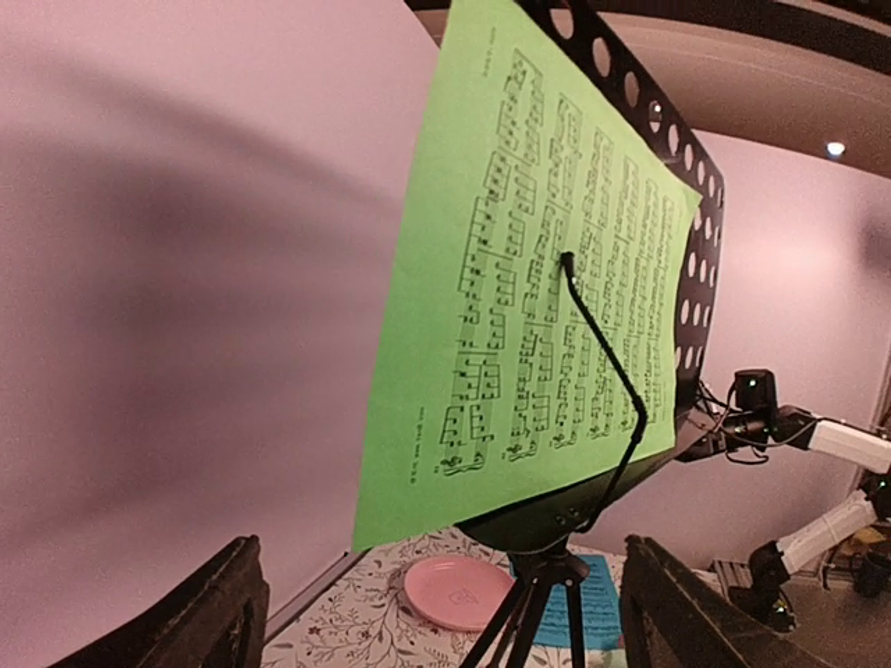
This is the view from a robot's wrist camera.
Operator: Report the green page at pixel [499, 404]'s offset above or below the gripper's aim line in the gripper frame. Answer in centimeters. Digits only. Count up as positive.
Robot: -2.3
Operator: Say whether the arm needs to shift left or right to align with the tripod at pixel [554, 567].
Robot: right
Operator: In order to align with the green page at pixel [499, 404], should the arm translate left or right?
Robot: right
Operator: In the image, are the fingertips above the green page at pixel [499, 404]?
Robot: no
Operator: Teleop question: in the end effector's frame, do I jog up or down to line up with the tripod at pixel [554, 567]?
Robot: down
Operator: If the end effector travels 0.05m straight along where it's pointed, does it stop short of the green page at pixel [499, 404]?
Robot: yes
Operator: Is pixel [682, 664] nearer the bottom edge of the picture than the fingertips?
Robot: yes
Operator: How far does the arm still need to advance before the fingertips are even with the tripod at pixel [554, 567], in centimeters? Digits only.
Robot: 17.9
